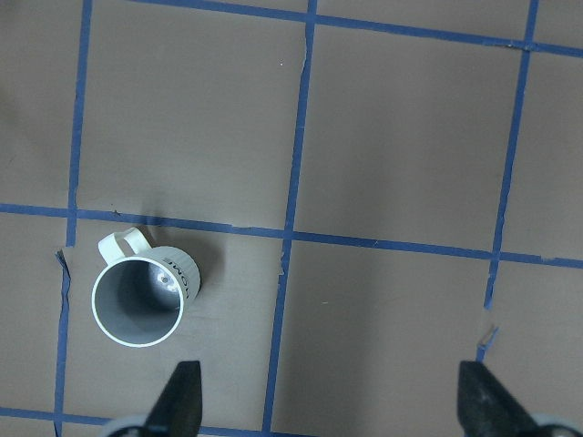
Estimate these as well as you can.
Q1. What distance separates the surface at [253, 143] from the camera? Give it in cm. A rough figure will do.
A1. 46 centimetres

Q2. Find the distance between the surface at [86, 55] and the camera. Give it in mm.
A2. 450 millimetres

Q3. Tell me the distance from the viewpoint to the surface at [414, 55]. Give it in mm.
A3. 462 millimetres

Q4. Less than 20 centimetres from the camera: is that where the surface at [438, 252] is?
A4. no

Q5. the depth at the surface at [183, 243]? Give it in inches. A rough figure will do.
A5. 19 inches

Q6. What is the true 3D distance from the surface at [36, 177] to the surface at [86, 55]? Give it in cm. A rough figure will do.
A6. 14 centimetres

